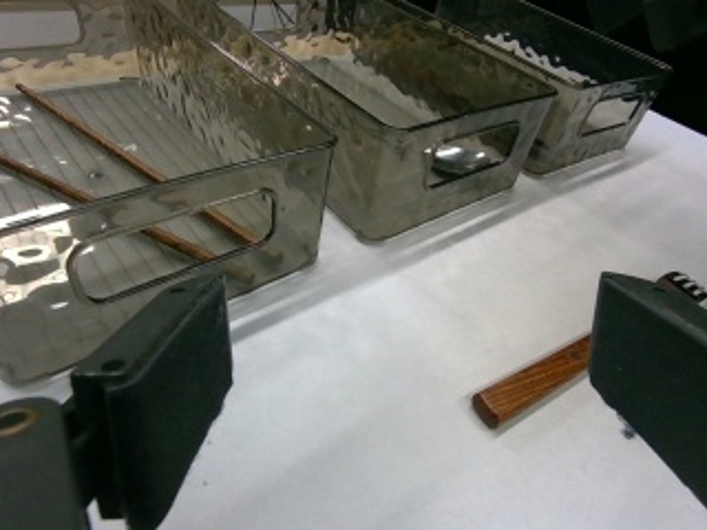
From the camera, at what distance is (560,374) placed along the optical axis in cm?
22.2

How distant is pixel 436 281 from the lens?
10.62 inches

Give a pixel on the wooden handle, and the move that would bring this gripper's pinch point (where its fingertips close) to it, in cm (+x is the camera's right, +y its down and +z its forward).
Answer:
(533, 383), offset (6.8, 4.8, 10.4)

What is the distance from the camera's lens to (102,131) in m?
0.33

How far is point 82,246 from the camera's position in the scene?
167 mm

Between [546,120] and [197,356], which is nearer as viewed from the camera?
[197,356]

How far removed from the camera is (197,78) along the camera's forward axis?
30.8cm

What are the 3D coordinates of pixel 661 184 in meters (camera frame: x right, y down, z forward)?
(0.270, -0.071, 0.405)

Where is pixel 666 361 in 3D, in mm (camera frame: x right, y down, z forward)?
(52, 16, 76)

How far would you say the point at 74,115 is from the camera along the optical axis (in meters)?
0.34

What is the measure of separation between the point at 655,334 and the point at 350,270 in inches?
7.70

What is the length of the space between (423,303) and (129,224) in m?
0.15

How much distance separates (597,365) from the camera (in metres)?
0.09

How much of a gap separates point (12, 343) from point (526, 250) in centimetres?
27.0

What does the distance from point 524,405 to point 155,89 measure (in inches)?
13.48

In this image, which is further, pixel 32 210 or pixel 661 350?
pixel 32 210

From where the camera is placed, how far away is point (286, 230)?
230mm
